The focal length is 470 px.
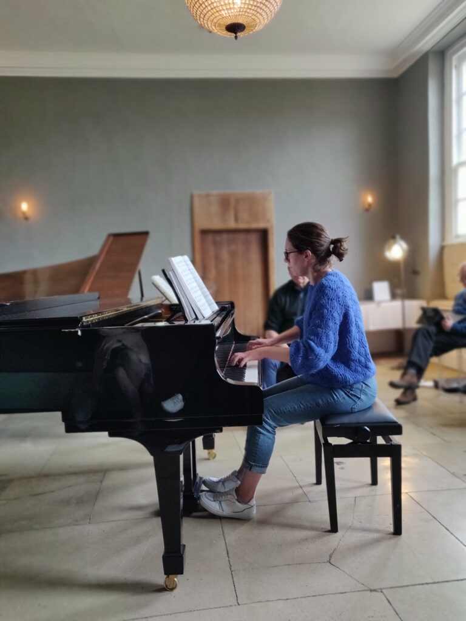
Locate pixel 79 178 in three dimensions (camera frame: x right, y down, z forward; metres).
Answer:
(-2.01, -1.73, 6.12)

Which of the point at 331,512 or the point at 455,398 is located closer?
the point at 331,512

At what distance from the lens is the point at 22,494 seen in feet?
8.28

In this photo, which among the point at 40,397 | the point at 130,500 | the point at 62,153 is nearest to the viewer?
the point at 40,397

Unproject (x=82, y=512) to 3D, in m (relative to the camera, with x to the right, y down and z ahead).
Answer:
(-0.74, 0.99, 2.29)

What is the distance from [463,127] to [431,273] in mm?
1777

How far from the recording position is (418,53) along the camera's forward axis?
19.1ft

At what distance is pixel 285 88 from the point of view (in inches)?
248

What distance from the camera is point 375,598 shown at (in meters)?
1.60

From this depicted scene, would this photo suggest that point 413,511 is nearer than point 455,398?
Yes

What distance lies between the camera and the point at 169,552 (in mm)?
1693

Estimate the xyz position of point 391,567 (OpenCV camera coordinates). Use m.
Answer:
(0.60, 0.97, 1.77)

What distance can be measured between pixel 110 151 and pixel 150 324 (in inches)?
204

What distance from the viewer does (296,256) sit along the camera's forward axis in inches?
78.5

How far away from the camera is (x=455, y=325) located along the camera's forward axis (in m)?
3.91

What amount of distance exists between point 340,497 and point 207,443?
83 cm

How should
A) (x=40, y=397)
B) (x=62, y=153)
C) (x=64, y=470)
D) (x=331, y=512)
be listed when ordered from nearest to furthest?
1. (x=40, y=397)
2. (x=331, y=512)
3. (x=64, y=470)
4. (x=62, y=153)

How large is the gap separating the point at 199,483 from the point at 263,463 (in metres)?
0.48

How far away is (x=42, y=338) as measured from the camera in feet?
5.37

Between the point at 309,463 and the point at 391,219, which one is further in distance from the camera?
the point at 391,219

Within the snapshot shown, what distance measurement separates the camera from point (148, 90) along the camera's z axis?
6129mm

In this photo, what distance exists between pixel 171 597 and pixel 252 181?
216 inches

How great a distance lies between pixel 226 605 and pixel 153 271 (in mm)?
5150
